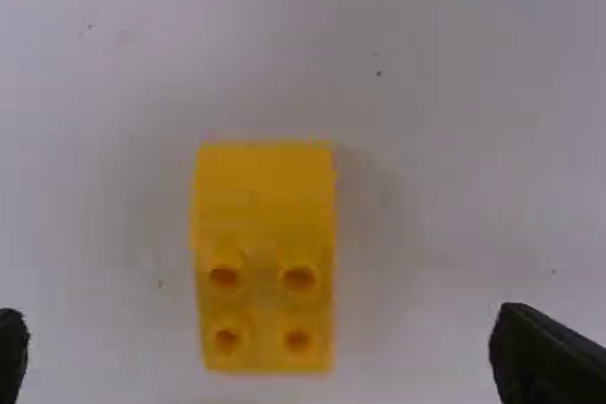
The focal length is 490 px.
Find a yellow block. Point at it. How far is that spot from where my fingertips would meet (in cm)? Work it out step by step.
Where the fingertips would meet: at (263, 334), depth ≈ 9.5 cm
Yellow block: at (264, 254), depth ≈ 9.8 cm
Ahead = object depth - fingertip depth = 9.8 - 9.5 = 0.3 cm
Right of the fingertips ≈ 0.0 cm
Down from the fingertips ≈ -1.5 cm
Distance = √(ahead² + right² + down²) = √(0.3² + 0.0² + (-1.5)²) = 1.5 cm
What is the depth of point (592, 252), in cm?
12.1
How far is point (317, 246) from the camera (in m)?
0.096
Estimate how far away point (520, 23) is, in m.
0.105
